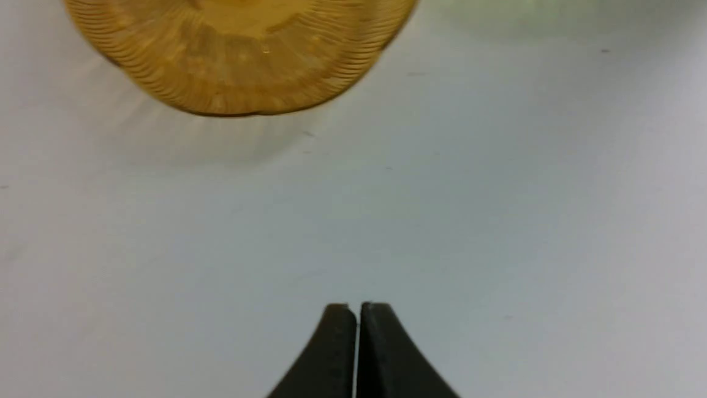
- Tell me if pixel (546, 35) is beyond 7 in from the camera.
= Yes.
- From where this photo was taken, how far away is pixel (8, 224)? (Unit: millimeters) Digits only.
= 391
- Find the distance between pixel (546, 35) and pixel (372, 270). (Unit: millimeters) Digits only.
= 208
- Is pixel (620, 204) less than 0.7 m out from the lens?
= Yes.
